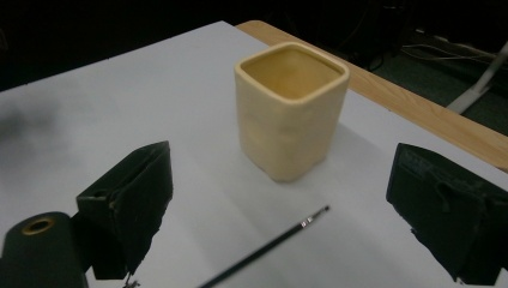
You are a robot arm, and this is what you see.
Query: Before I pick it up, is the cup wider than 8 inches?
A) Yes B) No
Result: B
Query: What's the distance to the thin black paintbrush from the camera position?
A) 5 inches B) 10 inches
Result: B
